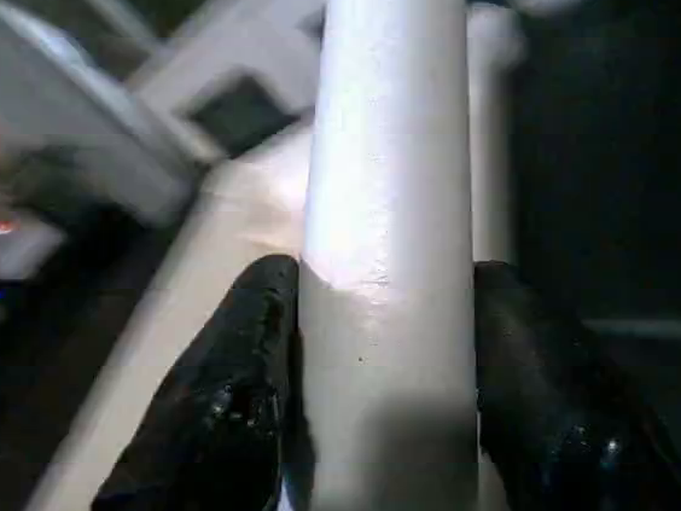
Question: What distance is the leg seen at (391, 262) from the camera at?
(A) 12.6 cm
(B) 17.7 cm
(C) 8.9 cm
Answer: (C)

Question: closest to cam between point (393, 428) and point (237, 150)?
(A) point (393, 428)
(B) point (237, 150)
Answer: (A)

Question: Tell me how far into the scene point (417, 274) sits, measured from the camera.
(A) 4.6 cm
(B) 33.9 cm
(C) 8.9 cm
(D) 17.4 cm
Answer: (C)

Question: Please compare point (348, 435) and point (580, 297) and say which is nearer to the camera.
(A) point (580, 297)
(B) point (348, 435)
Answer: (B)

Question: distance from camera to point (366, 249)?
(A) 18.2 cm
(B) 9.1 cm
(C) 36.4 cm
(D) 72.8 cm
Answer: (B)

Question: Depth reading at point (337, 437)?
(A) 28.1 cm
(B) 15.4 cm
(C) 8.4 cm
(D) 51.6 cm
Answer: (C)

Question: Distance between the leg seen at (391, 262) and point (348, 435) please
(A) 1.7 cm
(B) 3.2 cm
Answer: (B)

